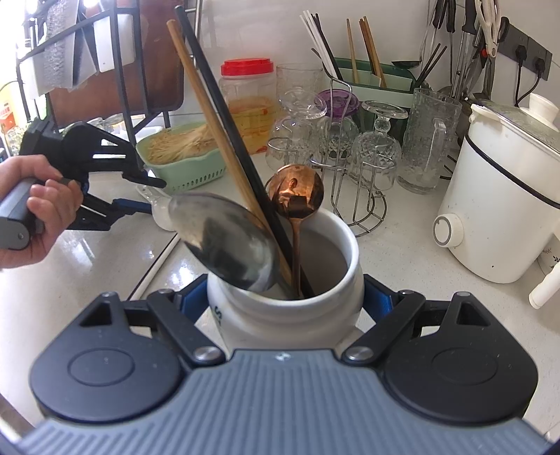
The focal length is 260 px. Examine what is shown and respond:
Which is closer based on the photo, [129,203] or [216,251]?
[216,251]

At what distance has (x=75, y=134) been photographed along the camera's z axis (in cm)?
19.9

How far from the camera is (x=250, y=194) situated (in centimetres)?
10.1

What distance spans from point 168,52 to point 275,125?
27.3 centimetres

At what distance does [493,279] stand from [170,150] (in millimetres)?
462

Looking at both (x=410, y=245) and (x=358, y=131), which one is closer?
(x=410, y=245)

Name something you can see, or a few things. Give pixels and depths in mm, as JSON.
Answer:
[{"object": "white crock", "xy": [283, 315], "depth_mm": 86}, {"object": "steel spoon", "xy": [224, 241], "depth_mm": 81}]

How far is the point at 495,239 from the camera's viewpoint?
212 mm

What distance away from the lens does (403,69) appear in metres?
0.394

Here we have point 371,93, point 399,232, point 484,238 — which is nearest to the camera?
point 484,238

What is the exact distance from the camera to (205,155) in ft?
1.058

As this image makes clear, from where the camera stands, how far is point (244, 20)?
15.15 inches

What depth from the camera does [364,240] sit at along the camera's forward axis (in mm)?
299

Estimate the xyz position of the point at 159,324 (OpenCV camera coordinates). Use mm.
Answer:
(-39, 34, 70)

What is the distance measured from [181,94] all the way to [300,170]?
0.412 metres

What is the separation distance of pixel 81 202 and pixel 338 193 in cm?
32.9

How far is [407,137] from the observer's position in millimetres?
360

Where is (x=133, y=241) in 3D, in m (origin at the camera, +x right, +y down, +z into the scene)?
(-0.189, 0.032, 0.287)
